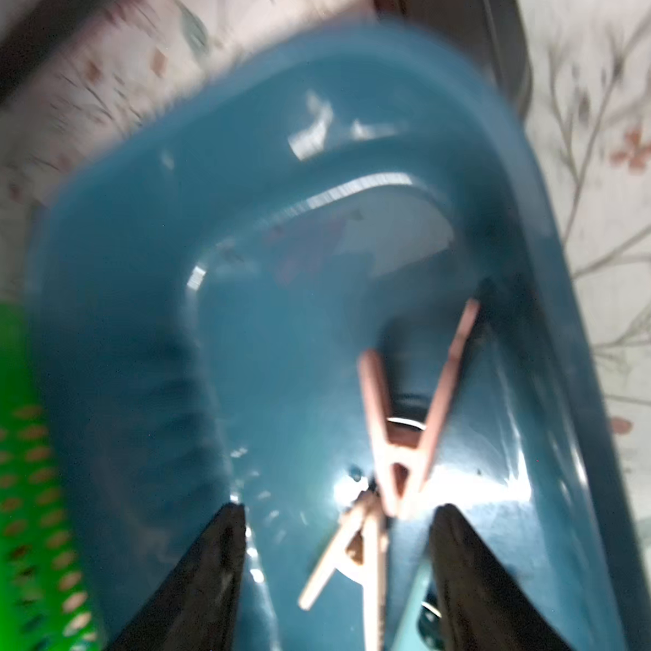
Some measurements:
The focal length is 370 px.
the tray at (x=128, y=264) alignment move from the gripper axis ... 0.09 meters left and 0.04 meters up
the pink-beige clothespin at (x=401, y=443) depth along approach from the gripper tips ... 0.03 meters
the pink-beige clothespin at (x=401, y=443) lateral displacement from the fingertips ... 0.02 meters right
